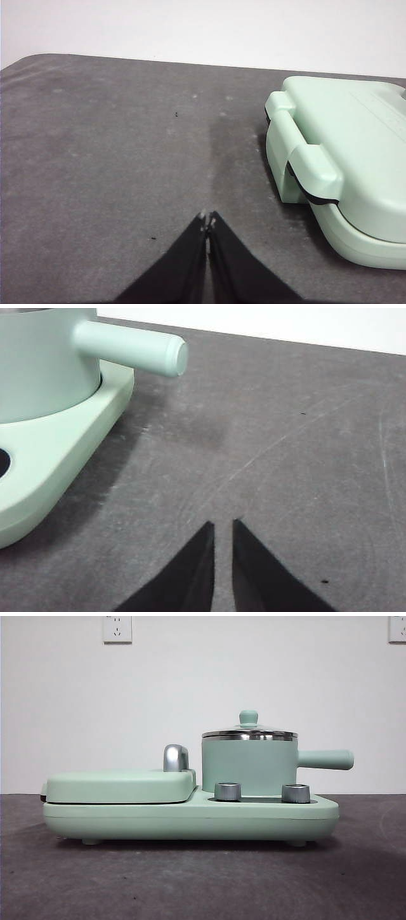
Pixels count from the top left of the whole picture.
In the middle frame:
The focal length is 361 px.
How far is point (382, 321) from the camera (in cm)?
66.1
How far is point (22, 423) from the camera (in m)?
0.273
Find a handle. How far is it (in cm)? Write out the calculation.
Location: (132, 347)
Opposite edges: (72, 334), (187, 359)
Apparent size = √((187 - 72)² + (359 - 334)²) = 118 px
Actual size ≈ 8.8 cm
Distance = focal length · actual size / apparent size = 361 · 8.8 / 118 = 26.9 cm
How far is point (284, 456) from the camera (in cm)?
37.1
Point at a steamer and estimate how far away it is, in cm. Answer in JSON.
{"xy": [24, 360], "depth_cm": 25.4}
